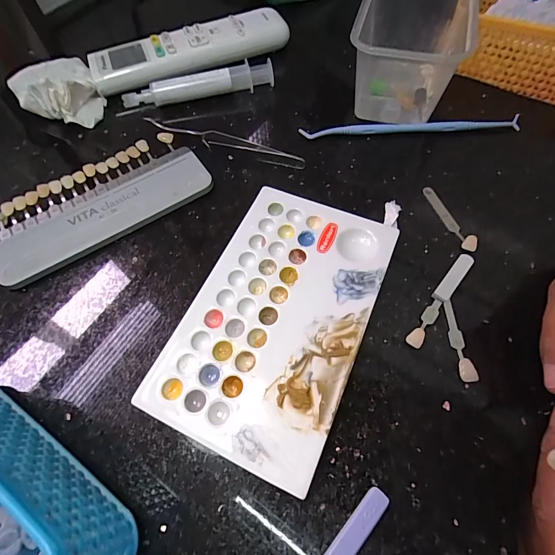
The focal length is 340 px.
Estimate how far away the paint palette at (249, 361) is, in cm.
19.1
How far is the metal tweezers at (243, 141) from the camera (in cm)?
25.7
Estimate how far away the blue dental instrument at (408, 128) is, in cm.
25.9
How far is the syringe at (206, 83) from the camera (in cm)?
28.3
